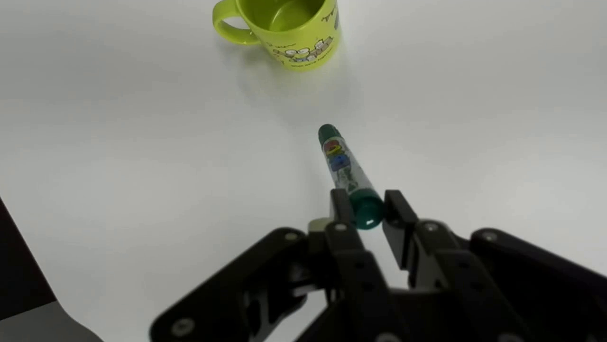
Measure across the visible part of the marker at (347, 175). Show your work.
Real size ≈ 1.7 cm
Opposite edges: (334, 183), (362, 168)
Size in pixels = √((362 − 334)² + (183 − 168)²) = 32 px
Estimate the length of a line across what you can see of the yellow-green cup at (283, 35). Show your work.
Real size ≈ 11.6 cm
Opposite edges: (220, 35), (340, 35)
Size in pixels = 340 − 220 = 120 px
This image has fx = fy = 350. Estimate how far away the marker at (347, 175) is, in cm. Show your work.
Depth = focal length × real size ÷ size in pixels = 350 × 1.7 ÷ 32 = 18.6 cm
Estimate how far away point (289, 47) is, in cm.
31.0
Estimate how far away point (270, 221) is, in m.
0.39
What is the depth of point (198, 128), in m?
0.41
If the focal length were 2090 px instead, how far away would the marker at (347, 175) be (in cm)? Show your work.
Depth = focal length × real size ÷ size in pixels = 2090 × 1.7 ÷ 32 = 111.0 cm
